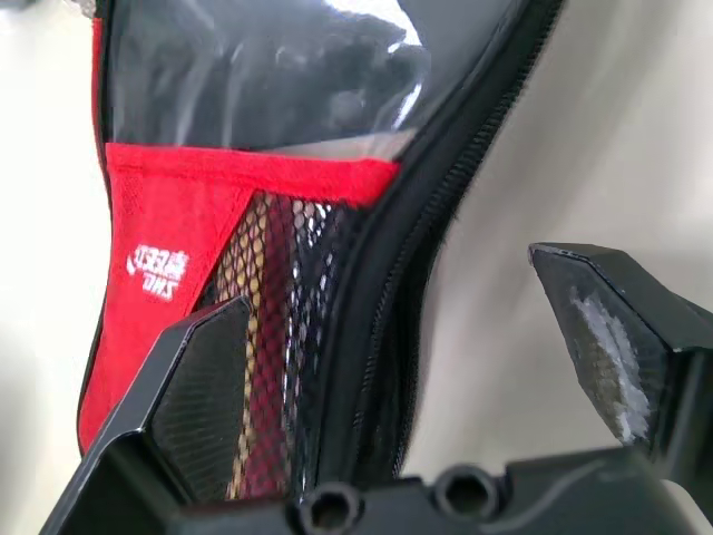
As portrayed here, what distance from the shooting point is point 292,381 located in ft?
0.356

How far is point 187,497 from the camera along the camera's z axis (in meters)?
0.067

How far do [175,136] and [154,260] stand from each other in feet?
0.137

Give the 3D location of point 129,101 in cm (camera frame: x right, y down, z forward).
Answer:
(-8.0, -6.0, 15.8)

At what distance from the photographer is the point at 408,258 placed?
98mm

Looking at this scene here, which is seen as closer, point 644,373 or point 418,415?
point 644,373

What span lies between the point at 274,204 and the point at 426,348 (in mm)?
58

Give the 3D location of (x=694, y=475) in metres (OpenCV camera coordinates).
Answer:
(0.048, 0.029, 0.061)

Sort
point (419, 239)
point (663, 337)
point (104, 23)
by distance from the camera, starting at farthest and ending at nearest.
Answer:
1. point (104, 23)
2. point (419, 239)
3. point (663, 337)

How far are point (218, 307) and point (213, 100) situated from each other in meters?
0.078

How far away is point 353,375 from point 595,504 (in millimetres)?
63

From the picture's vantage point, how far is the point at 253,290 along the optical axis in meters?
0.120

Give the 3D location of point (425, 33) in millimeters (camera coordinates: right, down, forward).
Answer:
(17, -54, 102)

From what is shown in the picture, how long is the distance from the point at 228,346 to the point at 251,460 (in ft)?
0.132

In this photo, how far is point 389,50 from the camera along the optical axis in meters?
0.105

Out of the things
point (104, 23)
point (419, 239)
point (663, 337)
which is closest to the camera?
point (663, 337)

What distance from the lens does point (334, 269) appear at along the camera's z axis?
0.340 ft

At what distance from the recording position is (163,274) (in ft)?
0.463

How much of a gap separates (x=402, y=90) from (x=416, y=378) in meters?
0.075

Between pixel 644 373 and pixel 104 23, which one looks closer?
pixel 644 373

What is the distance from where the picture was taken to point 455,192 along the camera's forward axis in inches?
3.85

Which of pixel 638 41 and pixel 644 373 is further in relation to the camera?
pixel 638 41

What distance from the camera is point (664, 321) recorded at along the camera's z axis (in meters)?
0.063
